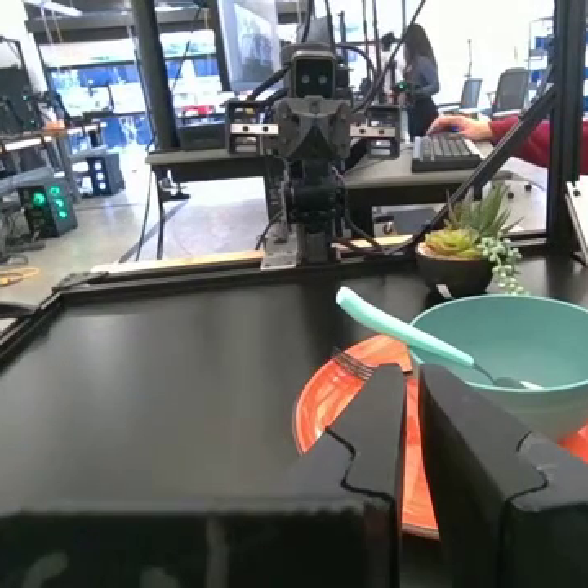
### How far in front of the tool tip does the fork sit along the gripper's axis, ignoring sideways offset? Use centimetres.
32.1 centimeters

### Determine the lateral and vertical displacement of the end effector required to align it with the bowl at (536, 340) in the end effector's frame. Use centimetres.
12.8 centimeters right, 12.2 centimeters down

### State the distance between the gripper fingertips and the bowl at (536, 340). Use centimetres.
34.4 centimeters

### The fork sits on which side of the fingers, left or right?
left

